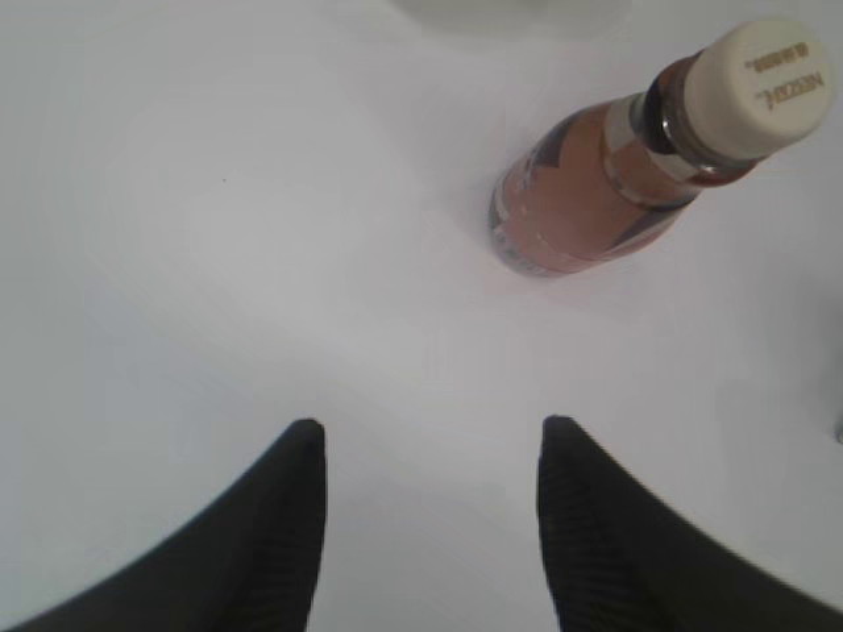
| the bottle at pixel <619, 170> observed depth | 20 cm |
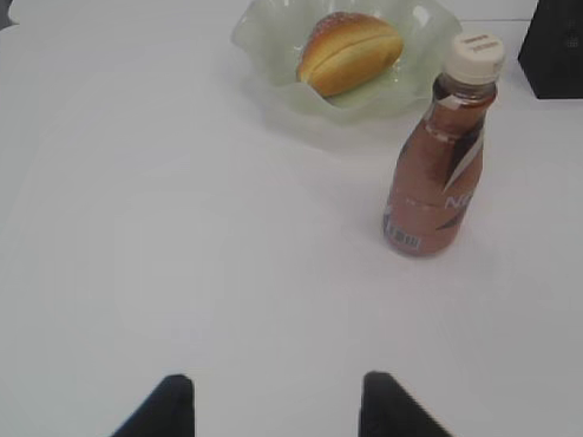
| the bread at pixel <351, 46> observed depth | 53 cm |
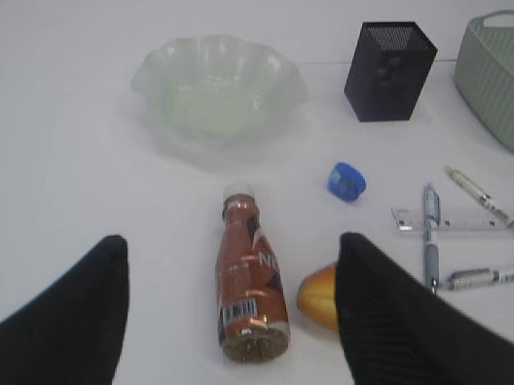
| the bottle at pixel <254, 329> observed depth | 36 cm |
